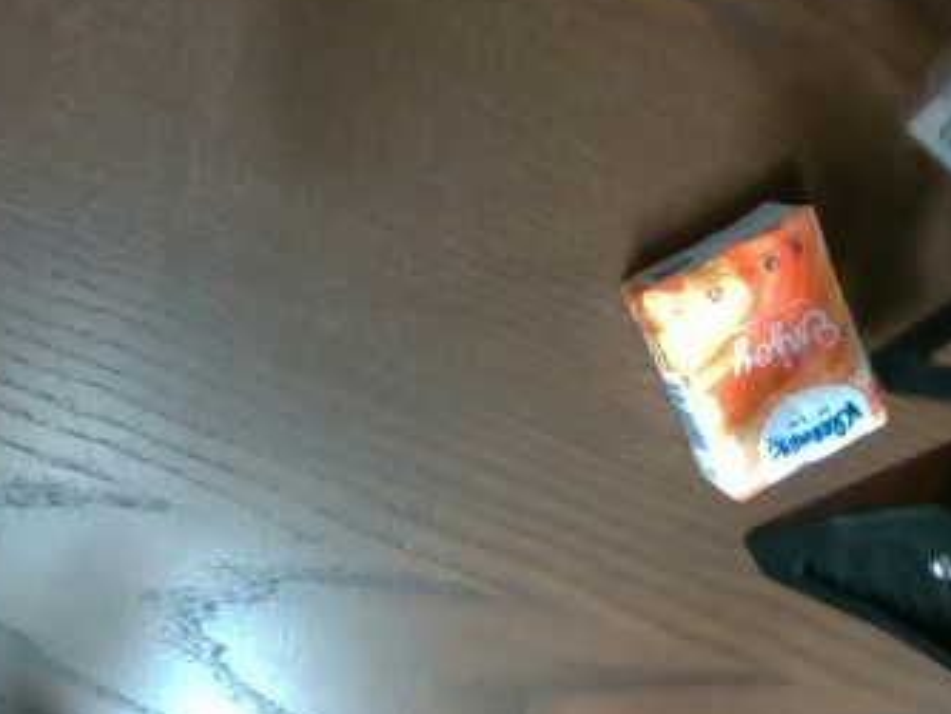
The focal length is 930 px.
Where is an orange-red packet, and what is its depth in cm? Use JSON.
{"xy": [741, 311], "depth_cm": 26.0}
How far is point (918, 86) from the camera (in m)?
0.28
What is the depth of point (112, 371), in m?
0.27
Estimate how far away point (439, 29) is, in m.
0.25
